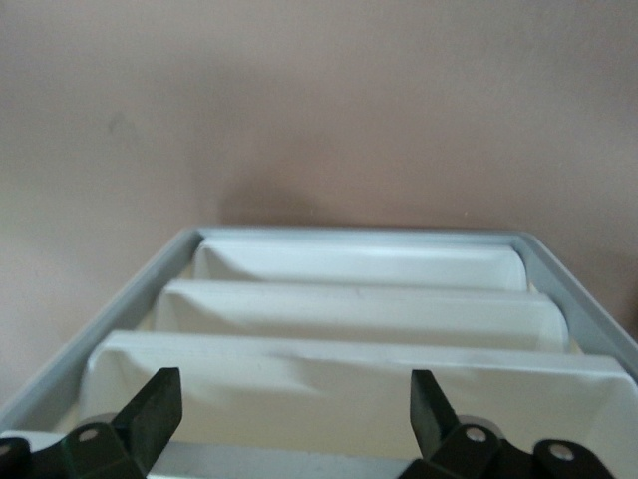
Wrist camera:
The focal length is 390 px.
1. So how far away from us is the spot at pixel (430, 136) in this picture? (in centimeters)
The estimated depth of the spot at pixel (430, 136) from the camera is 28.7 cm.
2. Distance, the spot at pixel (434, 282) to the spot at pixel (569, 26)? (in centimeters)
The distance from the spot at pixel (434, 282) to the spot at pixel (569, 26) is 19.4 cm.
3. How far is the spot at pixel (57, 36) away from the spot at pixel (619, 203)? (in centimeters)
The 3D distance between the spot at pixel (57, 36) and the spot at pixel (619, 203) comes to 44.6 cm.
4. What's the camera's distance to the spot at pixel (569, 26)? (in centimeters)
The range from the camera to the spot at pixel (569, 26) is 24.5 cm.
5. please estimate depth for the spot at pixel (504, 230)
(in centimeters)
Relative to the camera, the spot at pixel (504, 230) sits at a depth of 30.8 cm.
